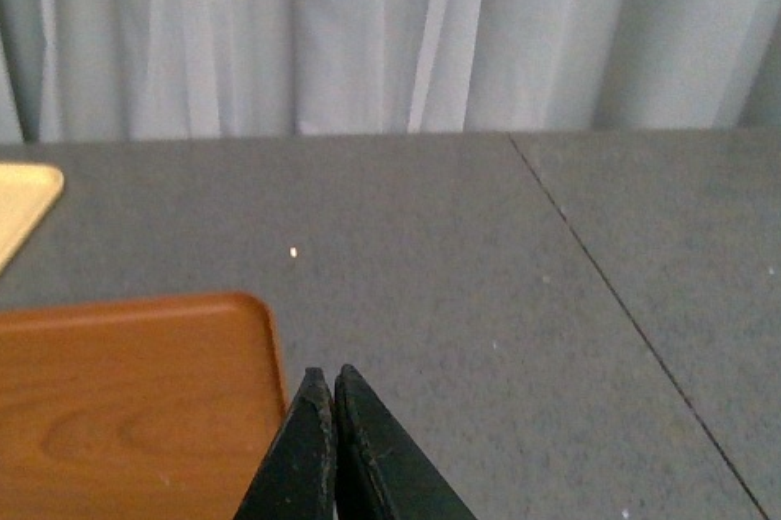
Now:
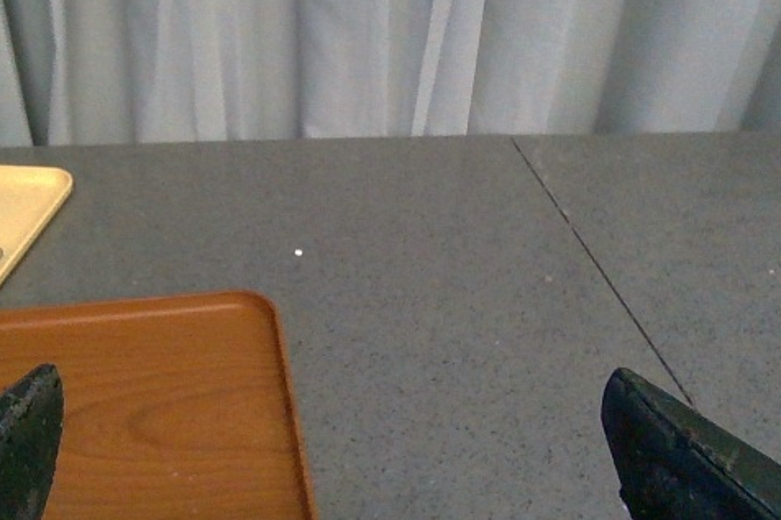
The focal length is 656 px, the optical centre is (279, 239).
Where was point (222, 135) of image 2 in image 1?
[216, 132]
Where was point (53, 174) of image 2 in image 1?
[43, 172]
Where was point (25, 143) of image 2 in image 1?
[16, 140]
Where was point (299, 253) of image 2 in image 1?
[293, 253]
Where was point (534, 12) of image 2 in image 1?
[531, 8]
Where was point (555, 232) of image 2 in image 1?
[553, 231]
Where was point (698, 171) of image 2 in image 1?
[696, 169]
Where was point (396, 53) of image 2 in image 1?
[392, 49]
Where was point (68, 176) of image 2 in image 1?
[59, 174]
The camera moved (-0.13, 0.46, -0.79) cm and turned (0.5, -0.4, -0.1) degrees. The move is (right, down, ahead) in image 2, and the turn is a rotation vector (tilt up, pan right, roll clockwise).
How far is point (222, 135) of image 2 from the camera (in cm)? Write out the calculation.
In image 1: (216, 132)
Lens distortion: small
Corrected for the turn = (216, 132) rotated by (-0.5, 0.4, 0.1) degrees = (221, 138)
Parallax in y = 138 − 135 = 3 px, too small to triangulate
Estimated depth ≈ 72.0 cm
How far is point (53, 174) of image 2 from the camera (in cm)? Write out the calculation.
In image 1: (43, 172)
Lens distortion: small
Corrected for the turn = (43, 172) rotated by (-0.5, 0.4, 0.1) degrees = (48, 178)
Parallax in x = 48 − 53 = -5 px, too small to triangulate
Estimated depth ≈ 63.6 cm
